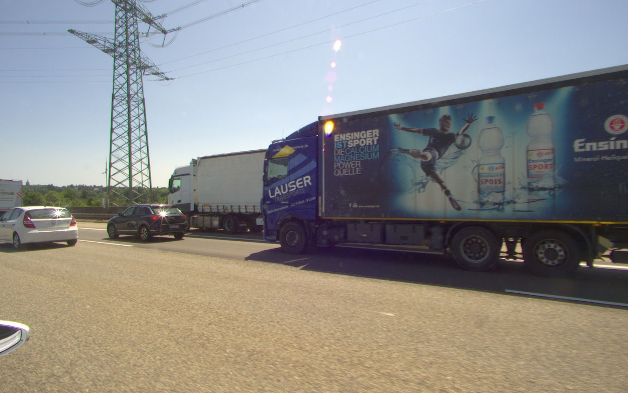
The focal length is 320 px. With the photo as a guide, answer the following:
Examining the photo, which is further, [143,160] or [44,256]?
[143,160]

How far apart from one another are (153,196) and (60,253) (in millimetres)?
74026

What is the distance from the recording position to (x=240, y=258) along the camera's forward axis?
9.09m

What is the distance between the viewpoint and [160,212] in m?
13.3

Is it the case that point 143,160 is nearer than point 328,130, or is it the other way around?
point 328,130

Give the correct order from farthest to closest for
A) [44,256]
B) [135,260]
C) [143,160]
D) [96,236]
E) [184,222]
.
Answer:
[143,160] > [96,236] > [184,222] > [44,256] > [135,260]

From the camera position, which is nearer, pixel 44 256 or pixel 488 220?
pixel 488 220

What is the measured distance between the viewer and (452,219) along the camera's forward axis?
747 centimetres

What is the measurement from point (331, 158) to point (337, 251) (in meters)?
3.07

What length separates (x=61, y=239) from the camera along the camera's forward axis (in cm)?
1155

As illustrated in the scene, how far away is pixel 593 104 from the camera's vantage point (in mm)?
6161

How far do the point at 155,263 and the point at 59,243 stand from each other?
24.9ft

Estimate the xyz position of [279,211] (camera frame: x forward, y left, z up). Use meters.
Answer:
(10.08, 1.10, -0.26)

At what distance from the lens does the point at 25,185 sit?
27637 mm

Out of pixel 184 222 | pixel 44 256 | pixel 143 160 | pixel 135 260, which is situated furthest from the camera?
pixel 143 160

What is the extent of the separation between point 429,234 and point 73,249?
11458 mm

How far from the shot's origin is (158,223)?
13.2 m

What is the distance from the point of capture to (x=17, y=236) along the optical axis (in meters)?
11.3

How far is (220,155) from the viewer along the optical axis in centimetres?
1669

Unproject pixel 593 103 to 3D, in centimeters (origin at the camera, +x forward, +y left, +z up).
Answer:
(616, -535, 182)

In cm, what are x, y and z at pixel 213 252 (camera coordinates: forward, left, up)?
(1017, 319, -151)

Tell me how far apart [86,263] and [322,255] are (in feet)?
20.9

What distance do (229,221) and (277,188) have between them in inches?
290
